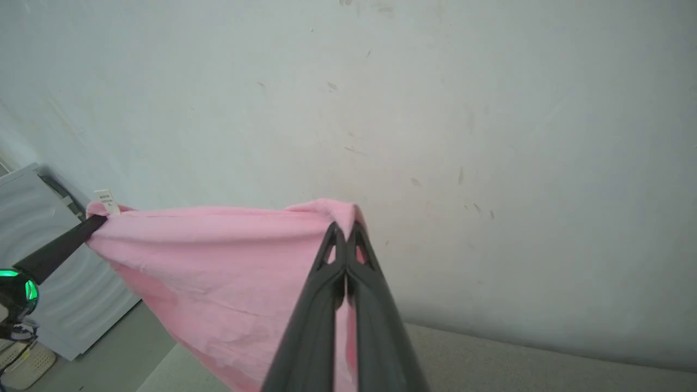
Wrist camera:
Depth of pixel column 335, row 32 from the viewer (cm)? Number only.
31.7
Which one is more distant from the lens: pixel column 95, row 290 or pixel column 550, row 245?
pixel column 95, row 290
How far does pixel column 403, row 261 lie from the point of view of this shot (cm)? Number only.
51.8
How far is pixel column 548, row 288 to pixel column 179, row 118 (cm)? Number only.
73.9
